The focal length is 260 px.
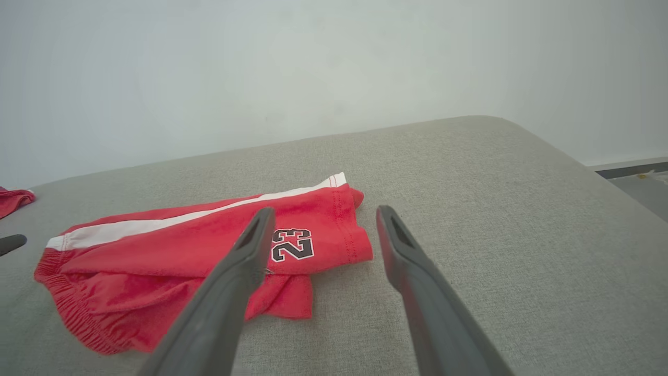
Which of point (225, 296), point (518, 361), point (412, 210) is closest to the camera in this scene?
point (225, 296)

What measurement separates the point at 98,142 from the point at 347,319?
81.1cm

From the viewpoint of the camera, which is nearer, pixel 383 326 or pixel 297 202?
pixel 383 326

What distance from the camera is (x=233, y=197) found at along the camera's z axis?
0.334 metres

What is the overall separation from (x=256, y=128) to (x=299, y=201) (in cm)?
47.3

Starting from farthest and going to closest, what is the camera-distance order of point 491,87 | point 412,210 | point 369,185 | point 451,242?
1. point 491,87
2. point 369,185
3. point 412,210
4. point 451,242

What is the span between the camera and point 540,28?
521 mm

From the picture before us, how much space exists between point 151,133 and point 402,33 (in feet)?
2.104

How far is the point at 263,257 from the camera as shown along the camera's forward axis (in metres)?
0.092

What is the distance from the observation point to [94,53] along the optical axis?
1.724ft

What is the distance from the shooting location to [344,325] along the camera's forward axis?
7.87 inches

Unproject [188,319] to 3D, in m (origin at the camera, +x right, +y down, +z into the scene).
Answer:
(-0.036, 0.028, 0.062)

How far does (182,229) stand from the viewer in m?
0.234

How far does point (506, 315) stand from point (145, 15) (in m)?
0.759

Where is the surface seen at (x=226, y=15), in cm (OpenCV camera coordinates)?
(-21.8, -38.7, 50.1)

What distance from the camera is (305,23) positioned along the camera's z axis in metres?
0.514

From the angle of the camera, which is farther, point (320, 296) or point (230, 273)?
point (320, 296)

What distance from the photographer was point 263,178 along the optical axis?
36.6 centimetres

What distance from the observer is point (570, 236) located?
0.232 m

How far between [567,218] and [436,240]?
0.452 feet

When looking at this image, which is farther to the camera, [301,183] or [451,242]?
[301,183]

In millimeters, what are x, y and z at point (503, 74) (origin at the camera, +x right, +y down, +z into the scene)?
(391, -308, 577)

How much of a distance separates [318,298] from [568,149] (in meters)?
0.845
